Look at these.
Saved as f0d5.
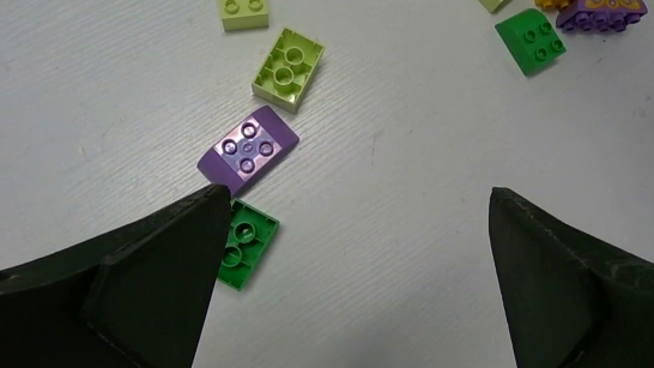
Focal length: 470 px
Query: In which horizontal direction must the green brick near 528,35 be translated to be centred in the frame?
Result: left
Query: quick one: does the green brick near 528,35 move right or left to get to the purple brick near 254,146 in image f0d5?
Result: left
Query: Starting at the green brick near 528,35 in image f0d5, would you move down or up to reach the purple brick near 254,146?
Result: down
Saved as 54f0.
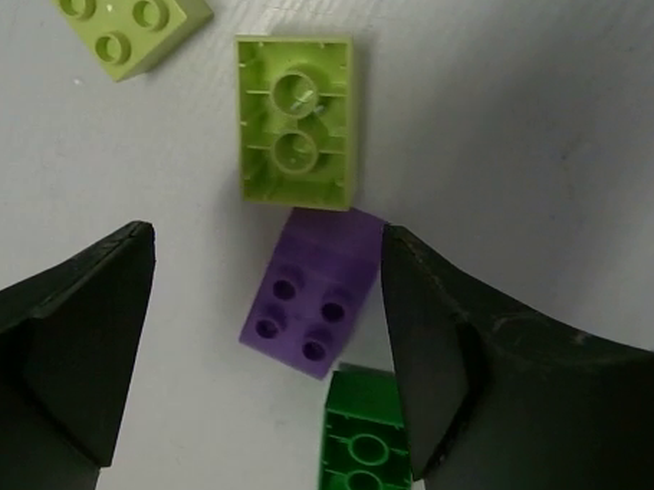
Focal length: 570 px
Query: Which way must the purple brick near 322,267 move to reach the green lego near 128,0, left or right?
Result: left
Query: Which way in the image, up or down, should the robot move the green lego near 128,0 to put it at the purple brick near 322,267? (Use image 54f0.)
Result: down
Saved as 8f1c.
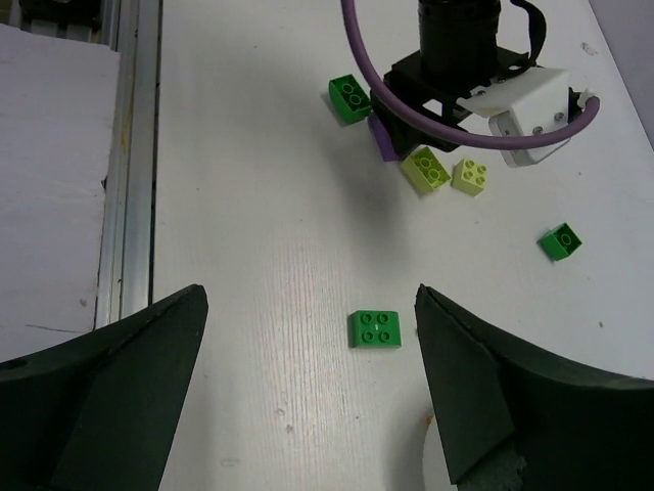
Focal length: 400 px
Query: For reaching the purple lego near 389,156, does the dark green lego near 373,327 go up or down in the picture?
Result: up
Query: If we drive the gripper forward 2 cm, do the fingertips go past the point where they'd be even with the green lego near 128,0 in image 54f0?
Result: no
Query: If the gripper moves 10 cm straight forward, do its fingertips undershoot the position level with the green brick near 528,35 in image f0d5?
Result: yes
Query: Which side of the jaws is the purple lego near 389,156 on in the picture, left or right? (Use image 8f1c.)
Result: right
